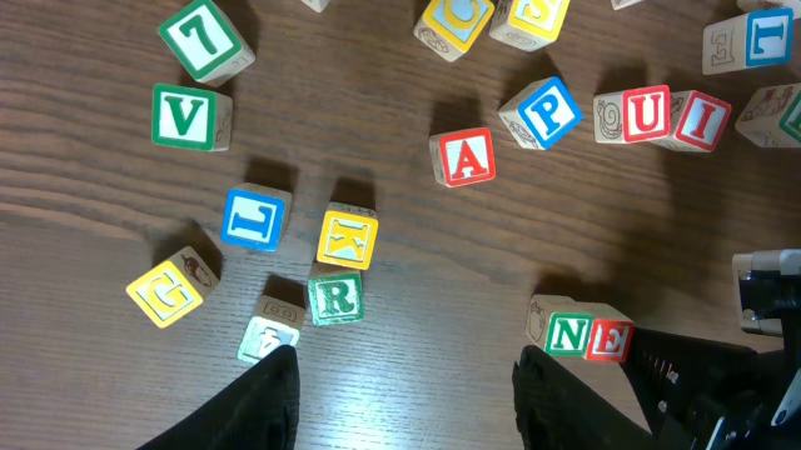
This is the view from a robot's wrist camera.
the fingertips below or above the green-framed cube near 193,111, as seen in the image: below
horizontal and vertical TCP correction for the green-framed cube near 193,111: 10.6 cm left / 3.4 cm up
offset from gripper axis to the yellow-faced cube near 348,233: 3.0 cm left / 3.2 cm down
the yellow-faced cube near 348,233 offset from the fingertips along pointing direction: 13.1 cm
